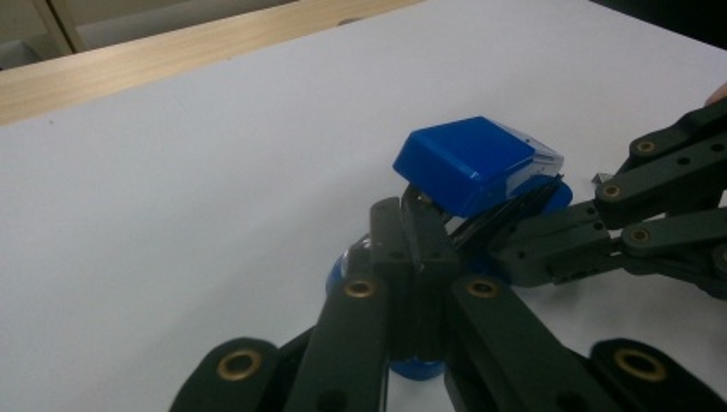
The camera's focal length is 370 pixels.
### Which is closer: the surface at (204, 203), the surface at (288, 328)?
The surface at (288, 328)

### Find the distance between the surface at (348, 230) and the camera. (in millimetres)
174 mm

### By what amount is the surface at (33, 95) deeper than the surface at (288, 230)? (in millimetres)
74 mm

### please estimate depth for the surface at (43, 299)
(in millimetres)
137 mm

